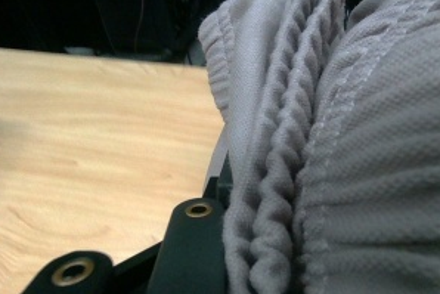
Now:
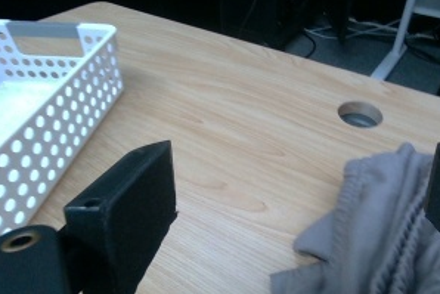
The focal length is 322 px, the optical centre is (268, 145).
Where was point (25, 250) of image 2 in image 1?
on the gripper
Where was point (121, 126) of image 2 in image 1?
out of view
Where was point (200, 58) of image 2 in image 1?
[68, 89]
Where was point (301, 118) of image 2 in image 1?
[186, 132]
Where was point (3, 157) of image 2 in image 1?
out of view
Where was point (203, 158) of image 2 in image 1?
[80, 205]
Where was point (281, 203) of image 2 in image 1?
hidden
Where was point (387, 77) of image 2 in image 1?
hidden
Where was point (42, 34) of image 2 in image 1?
out of view
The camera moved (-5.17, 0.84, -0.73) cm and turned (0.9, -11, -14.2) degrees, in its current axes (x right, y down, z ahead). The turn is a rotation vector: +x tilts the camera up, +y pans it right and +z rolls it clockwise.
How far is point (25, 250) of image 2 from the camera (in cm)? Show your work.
Match in image 1: it moves with the camera, so can't triangulate
Estimated depth ~ 5.6 cm
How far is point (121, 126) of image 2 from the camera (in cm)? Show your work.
Match in image 1: out of view, so can't triangulate
Estimated depth ~ 33.8 cm
